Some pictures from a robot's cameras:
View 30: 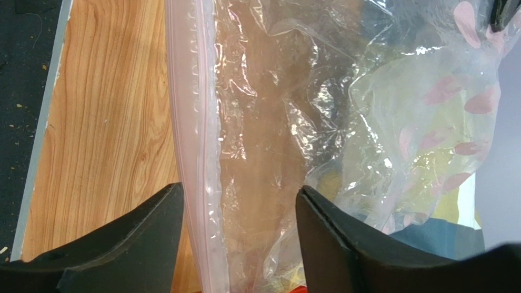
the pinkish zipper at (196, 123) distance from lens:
147mm
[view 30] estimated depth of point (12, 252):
194mm
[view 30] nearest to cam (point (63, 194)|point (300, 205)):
point (300, 205)
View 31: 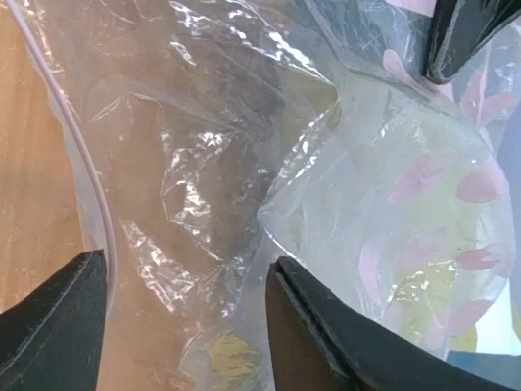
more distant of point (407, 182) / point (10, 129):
point (10, 129)
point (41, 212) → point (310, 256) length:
181mm
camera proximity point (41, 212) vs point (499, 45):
point (499, 45)
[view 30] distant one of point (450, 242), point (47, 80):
point (450, 242)
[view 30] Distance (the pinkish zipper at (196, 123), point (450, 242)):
382mm
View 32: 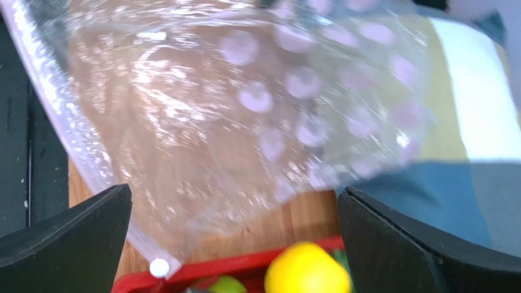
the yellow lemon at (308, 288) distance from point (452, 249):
247mm
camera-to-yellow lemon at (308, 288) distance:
313mm
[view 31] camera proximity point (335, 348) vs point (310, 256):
point (335, 348)
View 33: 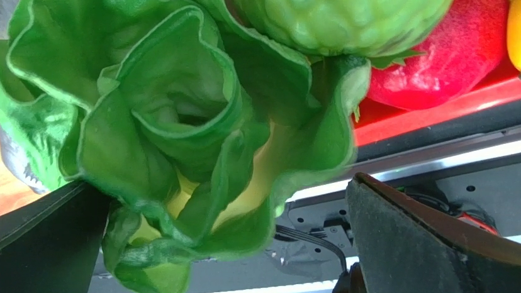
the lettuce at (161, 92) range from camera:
117mm
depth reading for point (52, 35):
109mm
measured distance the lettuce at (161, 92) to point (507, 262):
90mm
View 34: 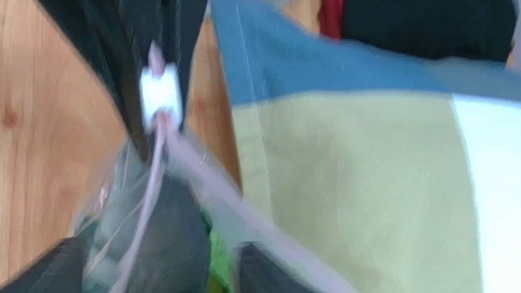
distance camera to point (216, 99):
526mm
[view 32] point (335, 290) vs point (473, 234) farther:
point (473, 234)
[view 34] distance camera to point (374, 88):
442mm
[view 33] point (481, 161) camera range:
314mm
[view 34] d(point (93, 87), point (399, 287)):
295mm
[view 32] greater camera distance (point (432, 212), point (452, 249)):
point (432, 212)
